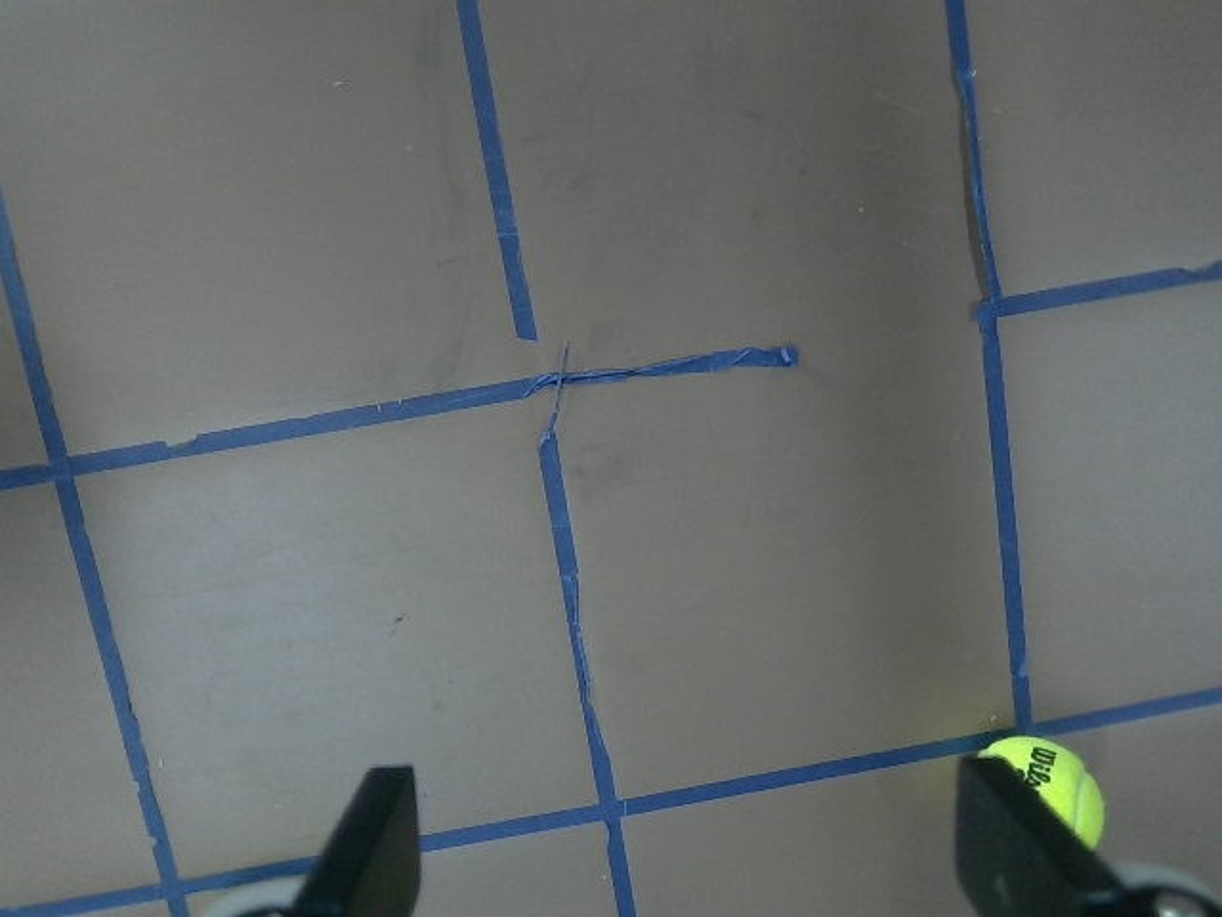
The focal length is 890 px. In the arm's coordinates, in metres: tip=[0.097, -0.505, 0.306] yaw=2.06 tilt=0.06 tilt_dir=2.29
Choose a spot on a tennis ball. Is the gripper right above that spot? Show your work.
Tennis ball: at (1045, 765)
Where the gripper would land: (608, 520)
Offset right in the image ~ 0.217 m
Offset up in the image ~ -0.128 m
Image right, in the arm's axes = (cos(yaw), sin(yaw)) = (cos(2.06), sin(2.06)) = (-0.470, 0.883)
Image up, in the arm's axes = (-sin(yaw), cos(yaw)) = (-0.883, -0.470)
Move = offset right * image right + offset up * image up = 0.217 * (-0.470, 0.883) + (-0.128) * (-0.883, -0.470) = (0.011, 0.252) m
New position = tip + move = (0.097, -0.505) + (0.011, 0.252) = (0.108, -0.253) m
Distance to move = sqrt(0.011**2 + 0.252**2) = 0.252 m
Lined up (within 0.02 m)? 0.252 >= 0.02, so no
